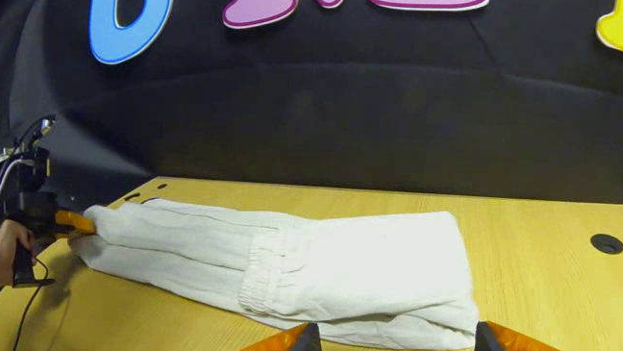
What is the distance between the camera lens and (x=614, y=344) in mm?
140

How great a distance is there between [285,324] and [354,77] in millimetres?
355

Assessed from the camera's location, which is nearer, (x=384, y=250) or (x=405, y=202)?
(x=384, y=250)

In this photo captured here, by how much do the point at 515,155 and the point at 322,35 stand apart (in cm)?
34.4

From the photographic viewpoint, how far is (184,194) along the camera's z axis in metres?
0.63

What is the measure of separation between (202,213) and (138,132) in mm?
304

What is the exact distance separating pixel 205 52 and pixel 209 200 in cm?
30.5

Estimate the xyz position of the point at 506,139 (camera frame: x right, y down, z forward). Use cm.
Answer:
(27.5, -6.4, 37.8)

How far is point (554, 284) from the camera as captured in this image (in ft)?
0.81

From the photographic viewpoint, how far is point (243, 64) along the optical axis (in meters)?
0.45

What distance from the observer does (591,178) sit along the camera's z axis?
1.132 ft

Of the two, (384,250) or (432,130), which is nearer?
(384,250)

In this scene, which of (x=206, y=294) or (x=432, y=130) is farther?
(x=432, y=130)

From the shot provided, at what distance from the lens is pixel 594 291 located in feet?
0.70

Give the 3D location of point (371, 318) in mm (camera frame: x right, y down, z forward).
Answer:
(48, 146, 247)

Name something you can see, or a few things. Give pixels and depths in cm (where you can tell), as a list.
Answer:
- cable (15, 345)
- elastic waistband (261, 277): 29.5 cm

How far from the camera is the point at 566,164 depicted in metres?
0.35

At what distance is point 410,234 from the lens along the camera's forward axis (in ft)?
1.06
